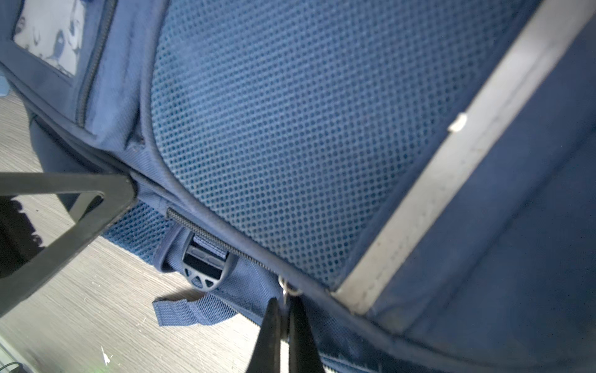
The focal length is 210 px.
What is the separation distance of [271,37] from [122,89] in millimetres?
71

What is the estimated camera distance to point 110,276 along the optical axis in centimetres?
23.2

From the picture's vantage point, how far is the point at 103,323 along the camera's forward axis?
0.243 m

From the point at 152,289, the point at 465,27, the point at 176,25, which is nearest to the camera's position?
the point at 465,27

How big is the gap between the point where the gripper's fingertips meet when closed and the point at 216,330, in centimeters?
13.2

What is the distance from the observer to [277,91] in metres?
0.065

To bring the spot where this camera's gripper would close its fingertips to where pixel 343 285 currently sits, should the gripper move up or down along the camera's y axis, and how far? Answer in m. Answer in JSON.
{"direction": "up", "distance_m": 0.020}

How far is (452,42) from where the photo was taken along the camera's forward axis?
0.053 metres

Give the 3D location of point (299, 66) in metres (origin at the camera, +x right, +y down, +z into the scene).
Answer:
(0.004, -0.034, 0.063)

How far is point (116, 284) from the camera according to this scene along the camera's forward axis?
9.05 inches

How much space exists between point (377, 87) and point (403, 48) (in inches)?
0.43

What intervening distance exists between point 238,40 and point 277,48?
0.014 meters

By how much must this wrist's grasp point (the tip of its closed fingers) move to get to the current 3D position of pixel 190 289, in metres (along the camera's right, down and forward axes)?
(-0.088, 0.038, 0.100)

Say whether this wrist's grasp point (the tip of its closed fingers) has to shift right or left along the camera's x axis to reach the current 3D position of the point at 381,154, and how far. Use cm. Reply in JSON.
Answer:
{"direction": "right", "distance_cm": 2.9}

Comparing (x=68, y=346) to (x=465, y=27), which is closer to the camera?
(x=465, y=27)

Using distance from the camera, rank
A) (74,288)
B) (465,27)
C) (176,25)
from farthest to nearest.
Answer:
(74,288) > (176,25) > (465,27)

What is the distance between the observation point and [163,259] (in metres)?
0.139

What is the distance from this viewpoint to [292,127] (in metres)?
0.065

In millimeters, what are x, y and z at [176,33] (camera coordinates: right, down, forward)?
(-38, -50, 73)

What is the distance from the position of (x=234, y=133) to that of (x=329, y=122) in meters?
0.032

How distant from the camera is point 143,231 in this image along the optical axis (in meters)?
0.138

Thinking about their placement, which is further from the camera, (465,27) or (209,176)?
(209,176)

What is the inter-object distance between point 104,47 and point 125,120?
3.2 cm

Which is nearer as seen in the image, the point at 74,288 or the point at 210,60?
the point at 210,60

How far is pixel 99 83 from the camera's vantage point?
95 millimetres

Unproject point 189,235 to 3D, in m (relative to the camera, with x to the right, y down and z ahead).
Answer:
(-0.060, 0.028, 0.130)
